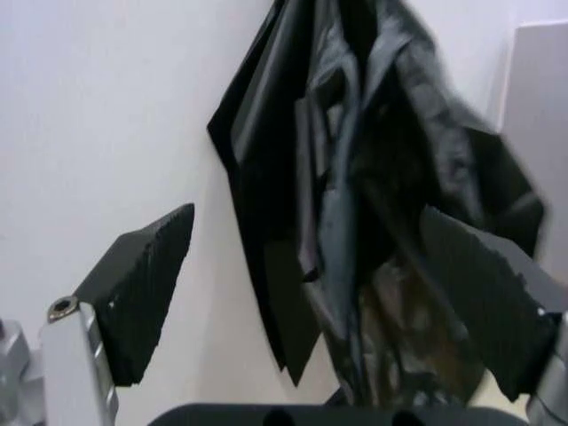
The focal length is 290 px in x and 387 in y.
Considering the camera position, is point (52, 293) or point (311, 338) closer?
point (52, 293)

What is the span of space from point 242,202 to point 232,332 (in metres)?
0.14

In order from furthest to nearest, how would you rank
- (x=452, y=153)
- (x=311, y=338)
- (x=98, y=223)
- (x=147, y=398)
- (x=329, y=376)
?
(x=329, y=376), (x=311, y=338), (x=147, y=398), (x=98, y=223), (x=452, y=153)

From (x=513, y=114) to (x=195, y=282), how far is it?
0.70 m

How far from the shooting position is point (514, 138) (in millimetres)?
638

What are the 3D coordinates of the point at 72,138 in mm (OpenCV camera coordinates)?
(-170, -46, 226)

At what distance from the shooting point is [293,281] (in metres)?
0.34

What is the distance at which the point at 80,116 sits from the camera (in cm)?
22.6

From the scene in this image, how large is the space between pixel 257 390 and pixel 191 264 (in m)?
0.19

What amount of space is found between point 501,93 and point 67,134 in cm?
78.2

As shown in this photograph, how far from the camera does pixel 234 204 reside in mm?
305

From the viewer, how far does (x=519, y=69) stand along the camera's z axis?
592mm

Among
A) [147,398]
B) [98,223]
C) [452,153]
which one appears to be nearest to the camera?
[452,153]

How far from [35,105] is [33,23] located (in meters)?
0.04

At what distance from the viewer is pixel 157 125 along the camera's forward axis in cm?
26.0

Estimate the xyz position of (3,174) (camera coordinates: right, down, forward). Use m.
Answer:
(-0.207, -0.023, 0.207)

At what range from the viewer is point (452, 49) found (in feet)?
1.62

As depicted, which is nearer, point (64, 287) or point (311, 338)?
point (64, 287)

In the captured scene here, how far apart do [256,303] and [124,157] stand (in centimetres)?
20.1

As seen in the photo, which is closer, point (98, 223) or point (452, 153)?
point (452, 153)

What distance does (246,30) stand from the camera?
288mm

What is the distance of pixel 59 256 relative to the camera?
23.8 centimetres

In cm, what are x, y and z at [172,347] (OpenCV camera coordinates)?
(-12.5, 11.0, 31.8)
